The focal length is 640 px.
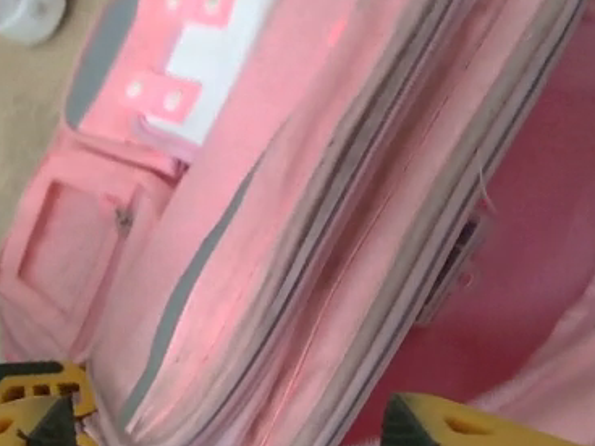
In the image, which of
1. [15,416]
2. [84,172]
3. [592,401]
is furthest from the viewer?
[84,172]

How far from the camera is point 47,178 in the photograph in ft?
1.32

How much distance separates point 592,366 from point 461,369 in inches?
1.84

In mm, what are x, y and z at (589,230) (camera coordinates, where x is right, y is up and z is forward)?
(109, -2, 252)

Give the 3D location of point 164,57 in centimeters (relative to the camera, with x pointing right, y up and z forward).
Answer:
(-7.7, 9.6, 36.0)

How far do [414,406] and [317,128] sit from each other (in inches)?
4.57

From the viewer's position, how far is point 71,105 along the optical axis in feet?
1.35

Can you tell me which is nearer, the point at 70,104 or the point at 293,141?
the point at 293,141

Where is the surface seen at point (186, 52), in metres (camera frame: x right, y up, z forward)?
(-0.062, 0.096, 0.349)

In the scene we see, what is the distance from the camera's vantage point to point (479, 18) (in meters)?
0.20

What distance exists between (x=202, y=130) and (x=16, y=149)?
1.151ft

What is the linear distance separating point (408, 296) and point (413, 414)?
9.6 cm

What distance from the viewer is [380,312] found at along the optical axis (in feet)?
0.59

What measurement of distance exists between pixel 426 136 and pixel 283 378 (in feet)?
0.27

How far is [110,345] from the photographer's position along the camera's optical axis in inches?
11.04

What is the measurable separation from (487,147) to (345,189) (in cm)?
4.1

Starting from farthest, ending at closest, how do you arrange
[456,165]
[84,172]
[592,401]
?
1. [84,172]
2. [592,401]
3. [456,165]

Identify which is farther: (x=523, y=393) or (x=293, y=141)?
(x=523, y=393)

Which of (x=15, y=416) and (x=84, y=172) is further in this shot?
(x=84, y=172)

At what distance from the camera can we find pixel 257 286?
0.604ft

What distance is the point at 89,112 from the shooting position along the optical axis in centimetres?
39.5

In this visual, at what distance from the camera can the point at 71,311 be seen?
1.174 ft

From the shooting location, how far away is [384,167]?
19.0cm
